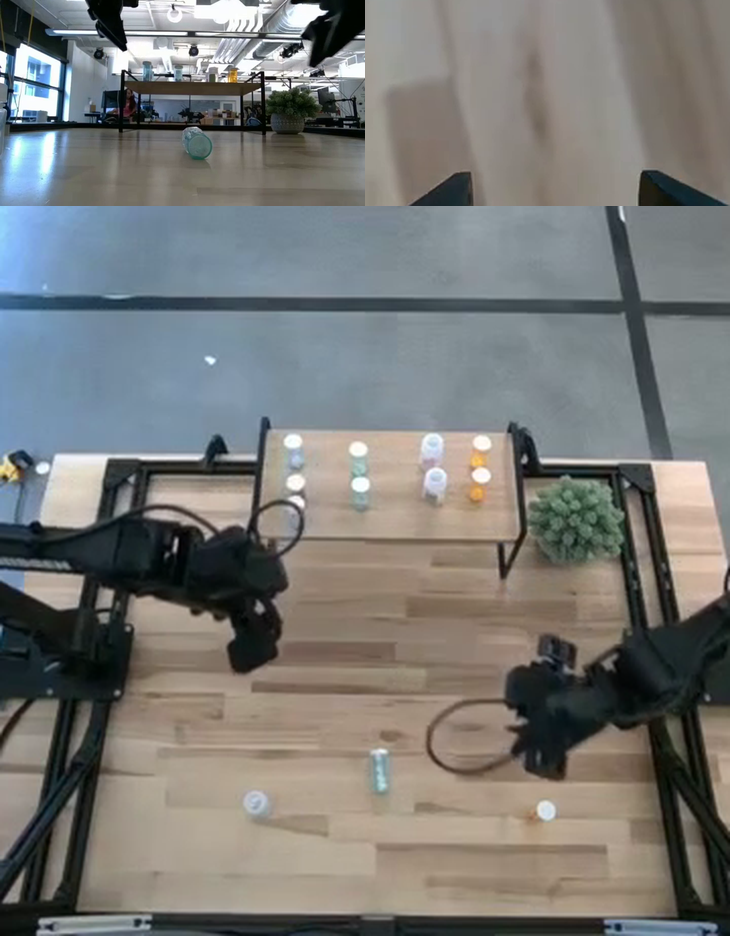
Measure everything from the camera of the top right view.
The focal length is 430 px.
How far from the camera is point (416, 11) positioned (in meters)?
0.240

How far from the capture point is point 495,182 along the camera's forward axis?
22.7 centimetres

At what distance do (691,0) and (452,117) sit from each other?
0.148 metres

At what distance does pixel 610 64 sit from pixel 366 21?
0.451ft

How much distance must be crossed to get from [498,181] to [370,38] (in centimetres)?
10.6

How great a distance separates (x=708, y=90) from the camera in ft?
0.790

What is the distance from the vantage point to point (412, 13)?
24.0cm

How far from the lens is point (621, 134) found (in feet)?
0.770

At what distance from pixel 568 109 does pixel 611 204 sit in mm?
55

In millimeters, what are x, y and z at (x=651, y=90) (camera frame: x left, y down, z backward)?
(-56, -7, -240)

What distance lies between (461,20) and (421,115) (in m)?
0.057

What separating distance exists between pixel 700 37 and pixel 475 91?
5.02 inches

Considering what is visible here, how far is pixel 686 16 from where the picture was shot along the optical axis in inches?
9.73

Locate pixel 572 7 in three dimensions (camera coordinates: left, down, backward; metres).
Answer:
(-0.014, -0.053, -0.245)

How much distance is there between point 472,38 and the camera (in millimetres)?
239

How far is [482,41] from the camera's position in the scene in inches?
9.43

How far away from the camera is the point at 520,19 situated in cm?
24.2

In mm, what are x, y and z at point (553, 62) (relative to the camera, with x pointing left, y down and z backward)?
(-3, -22, -239)
